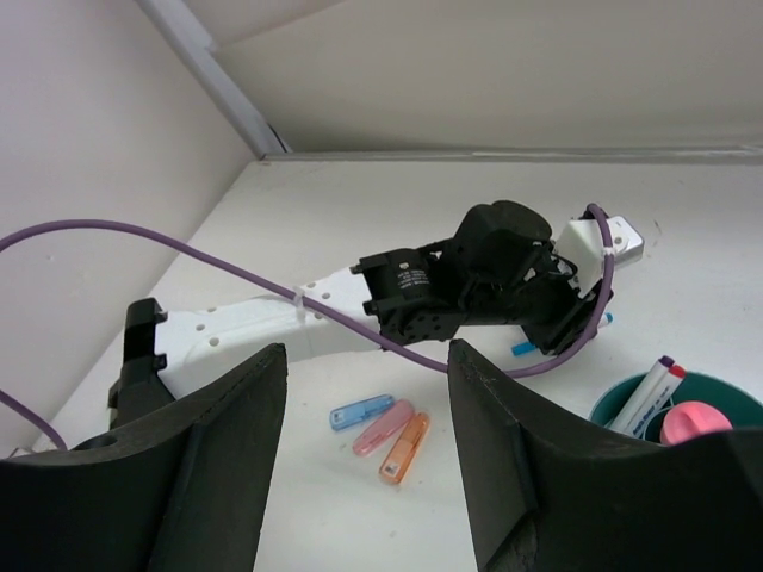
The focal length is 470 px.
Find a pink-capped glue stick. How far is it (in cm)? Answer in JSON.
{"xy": [398, 416], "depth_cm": 56.4}
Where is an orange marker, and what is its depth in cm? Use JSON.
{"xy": [396, 465], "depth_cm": 52.9}
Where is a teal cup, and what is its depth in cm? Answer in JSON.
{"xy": [743, 410], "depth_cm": 38.0}
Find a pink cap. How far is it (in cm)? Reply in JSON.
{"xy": [689, 420], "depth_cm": 32.3}
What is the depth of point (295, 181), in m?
0.96
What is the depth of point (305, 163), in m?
0.99
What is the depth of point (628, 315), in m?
0.55
